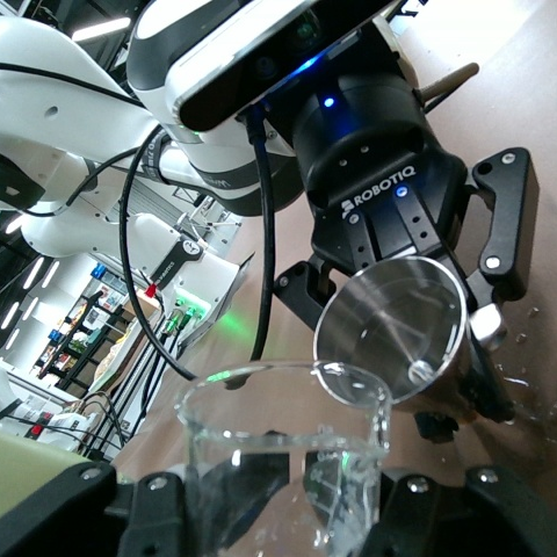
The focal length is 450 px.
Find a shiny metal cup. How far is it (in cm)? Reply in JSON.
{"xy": [393, 324], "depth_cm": 15.9}
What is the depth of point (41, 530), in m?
0.09
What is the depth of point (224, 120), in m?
0.22
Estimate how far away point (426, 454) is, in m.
0.26
